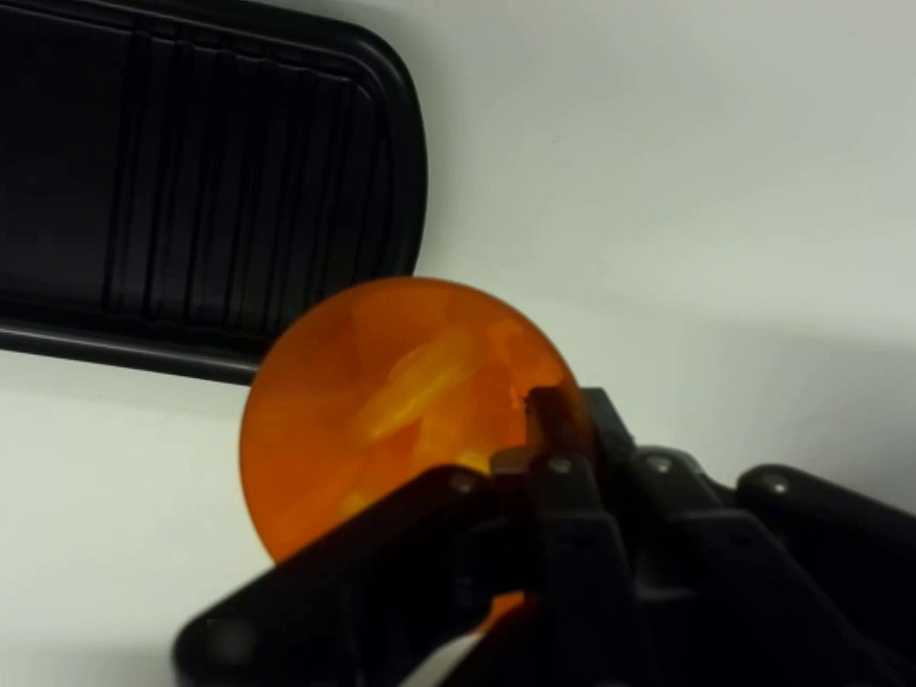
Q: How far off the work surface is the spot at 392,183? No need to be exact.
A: 23 mm.
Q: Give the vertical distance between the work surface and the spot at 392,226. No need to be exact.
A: 23 mm.
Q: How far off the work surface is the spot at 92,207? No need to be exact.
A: 0 mm.
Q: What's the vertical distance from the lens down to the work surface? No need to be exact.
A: 330 mm.
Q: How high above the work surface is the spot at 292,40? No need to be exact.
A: 15 mm.
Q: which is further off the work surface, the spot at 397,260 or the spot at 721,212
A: The spot at 397,260.
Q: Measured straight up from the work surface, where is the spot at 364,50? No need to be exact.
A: 22 mm.
